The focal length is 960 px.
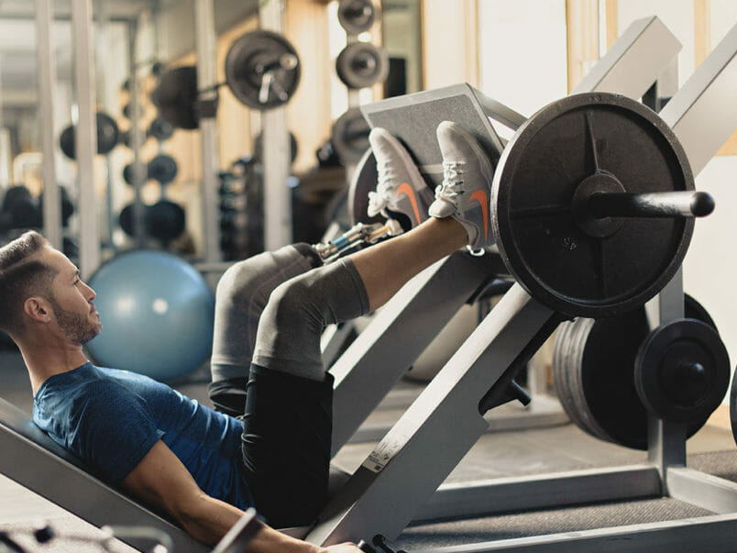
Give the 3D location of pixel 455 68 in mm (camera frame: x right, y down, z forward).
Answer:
(503, -1209, 5623)

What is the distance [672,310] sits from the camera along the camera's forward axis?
2.60 meters

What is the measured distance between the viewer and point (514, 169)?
5.95 ft

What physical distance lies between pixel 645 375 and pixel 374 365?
71 cm

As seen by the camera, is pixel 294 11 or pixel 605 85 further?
pixel 294 11

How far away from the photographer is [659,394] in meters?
2.47

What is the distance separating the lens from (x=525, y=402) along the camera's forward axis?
2.09 meters

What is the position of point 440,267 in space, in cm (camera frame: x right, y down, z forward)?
(18, -2, 238)

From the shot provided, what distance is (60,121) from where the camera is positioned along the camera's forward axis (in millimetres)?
13591

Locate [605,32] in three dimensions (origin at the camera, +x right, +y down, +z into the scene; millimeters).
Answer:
(866, -891, 3548)

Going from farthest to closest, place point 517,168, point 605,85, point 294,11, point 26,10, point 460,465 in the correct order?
point 26,10
point 294,11
point 460,465
point 605,85
point 517,168

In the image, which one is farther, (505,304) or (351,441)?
(351,441)

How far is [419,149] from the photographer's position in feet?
7.55

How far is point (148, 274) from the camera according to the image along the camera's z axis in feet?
13.0

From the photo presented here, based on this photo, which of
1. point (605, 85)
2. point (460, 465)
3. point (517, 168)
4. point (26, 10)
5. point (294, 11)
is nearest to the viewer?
point (517, 168)

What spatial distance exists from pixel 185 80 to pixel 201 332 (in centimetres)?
240

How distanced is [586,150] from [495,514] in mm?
1098

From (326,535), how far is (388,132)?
0.99m

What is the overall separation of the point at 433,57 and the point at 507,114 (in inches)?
157

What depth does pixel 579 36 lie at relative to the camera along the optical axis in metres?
3.56

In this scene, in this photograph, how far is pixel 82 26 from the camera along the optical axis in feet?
14.5

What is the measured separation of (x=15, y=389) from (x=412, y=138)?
9.96 ft
